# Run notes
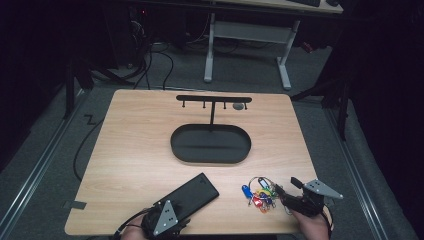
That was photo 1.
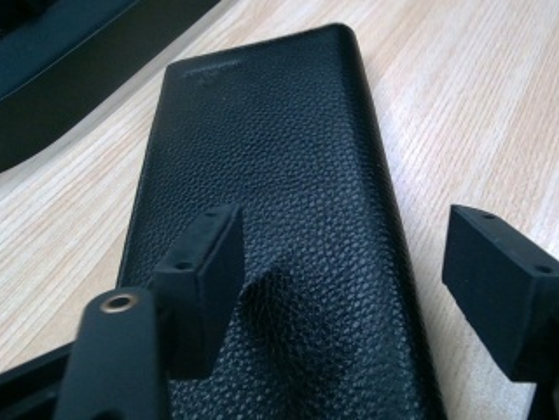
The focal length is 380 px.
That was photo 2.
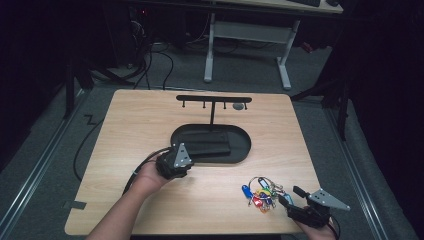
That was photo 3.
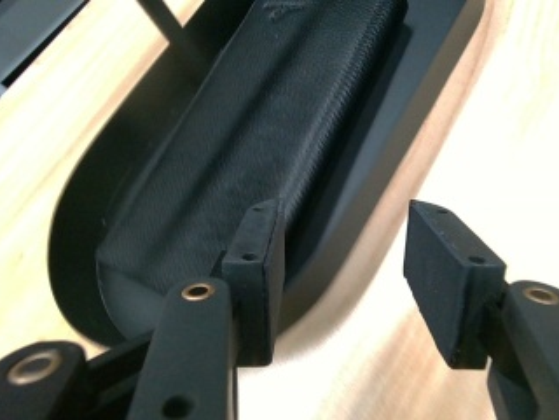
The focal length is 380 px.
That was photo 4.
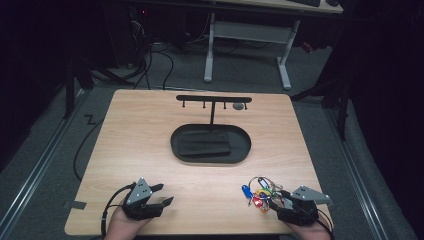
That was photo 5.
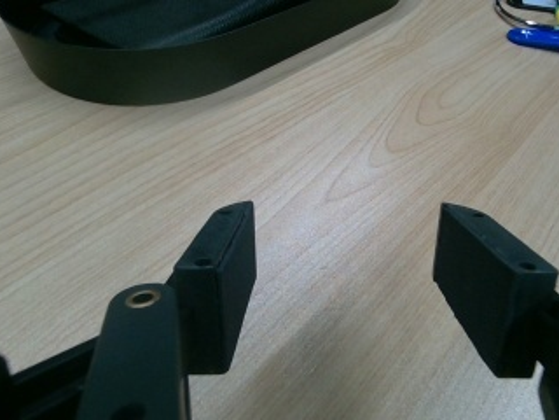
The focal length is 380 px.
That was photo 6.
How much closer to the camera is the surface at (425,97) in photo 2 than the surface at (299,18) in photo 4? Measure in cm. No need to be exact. 6 cm
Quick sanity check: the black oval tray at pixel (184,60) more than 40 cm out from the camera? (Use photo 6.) no
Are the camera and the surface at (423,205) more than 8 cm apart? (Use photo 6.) yes
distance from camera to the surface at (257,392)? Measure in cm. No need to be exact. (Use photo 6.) approx. 11 cm
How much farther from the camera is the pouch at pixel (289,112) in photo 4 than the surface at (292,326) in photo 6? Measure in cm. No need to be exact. 6 cm
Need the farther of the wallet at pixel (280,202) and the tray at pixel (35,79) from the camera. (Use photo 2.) the tray
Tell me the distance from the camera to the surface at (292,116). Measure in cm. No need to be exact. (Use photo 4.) approx. 19 cm
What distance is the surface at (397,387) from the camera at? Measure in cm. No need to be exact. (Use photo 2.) approx. 8 cm
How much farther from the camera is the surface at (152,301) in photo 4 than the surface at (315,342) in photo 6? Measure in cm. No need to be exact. 7 cm
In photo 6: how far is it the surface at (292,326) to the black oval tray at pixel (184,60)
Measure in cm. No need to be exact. approx. 14 cm
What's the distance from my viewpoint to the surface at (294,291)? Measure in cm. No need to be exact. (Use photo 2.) approx. 9 cm
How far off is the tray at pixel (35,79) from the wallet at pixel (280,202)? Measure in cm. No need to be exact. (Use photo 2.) approx. 15 cm
